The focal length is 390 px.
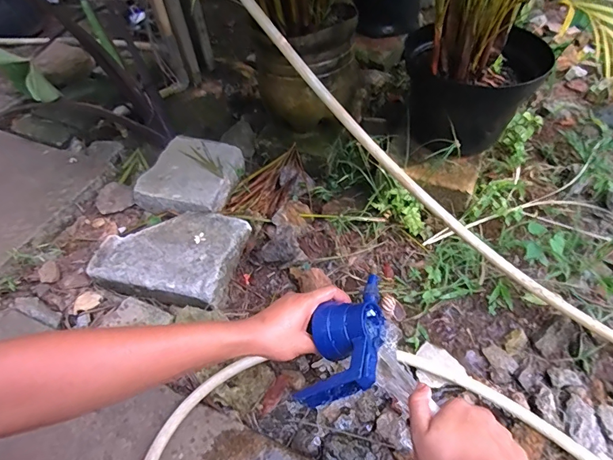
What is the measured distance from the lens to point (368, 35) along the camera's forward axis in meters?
1.312

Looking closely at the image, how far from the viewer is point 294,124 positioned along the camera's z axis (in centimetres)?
97.2

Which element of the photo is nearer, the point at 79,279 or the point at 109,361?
the point at 109,361

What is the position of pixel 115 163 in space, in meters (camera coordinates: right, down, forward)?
(-0.515, -0.179, 1.058)

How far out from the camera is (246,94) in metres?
1.204

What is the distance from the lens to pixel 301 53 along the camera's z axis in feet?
2.627

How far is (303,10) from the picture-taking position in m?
0.821

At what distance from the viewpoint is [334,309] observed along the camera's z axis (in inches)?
19.62

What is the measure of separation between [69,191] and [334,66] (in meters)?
0.682

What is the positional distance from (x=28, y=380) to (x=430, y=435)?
1.153 ft

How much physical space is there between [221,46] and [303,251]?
1.066 meters

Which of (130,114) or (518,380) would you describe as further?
(130,114)

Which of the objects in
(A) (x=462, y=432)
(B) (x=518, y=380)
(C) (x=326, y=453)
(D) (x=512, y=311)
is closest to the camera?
(A) (x=462, y=432)

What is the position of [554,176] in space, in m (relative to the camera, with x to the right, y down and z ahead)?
(0.544, -0.117, 0.862)

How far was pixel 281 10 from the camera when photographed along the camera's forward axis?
2.755 feet

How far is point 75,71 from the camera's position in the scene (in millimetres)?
1253

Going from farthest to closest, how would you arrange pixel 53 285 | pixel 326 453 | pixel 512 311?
pixel 53 285 > pixel 512 311 > pixel 326 453

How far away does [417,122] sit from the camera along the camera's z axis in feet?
2.700

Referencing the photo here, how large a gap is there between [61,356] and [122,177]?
754 mm

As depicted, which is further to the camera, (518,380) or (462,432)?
(518,380)

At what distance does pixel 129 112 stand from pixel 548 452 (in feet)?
3.949

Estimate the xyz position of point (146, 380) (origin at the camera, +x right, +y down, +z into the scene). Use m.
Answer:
(-0.159, 0.149, 0.389)

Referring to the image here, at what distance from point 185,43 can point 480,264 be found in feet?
3.148
